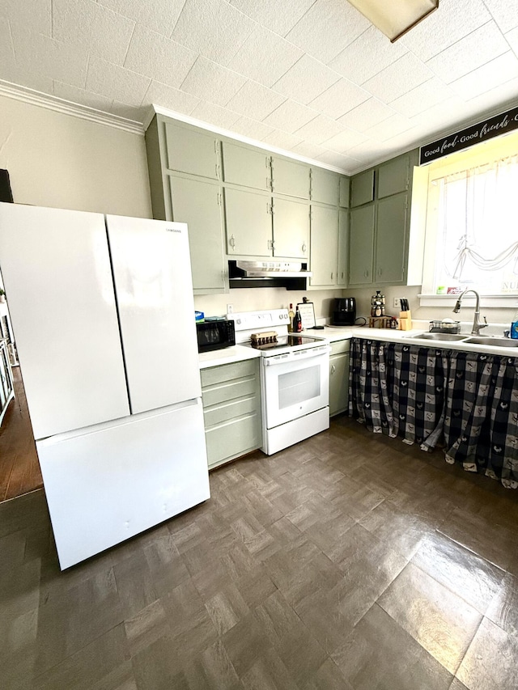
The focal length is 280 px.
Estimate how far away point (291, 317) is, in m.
3.07
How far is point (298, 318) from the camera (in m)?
3.03
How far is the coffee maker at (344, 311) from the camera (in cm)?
329.5
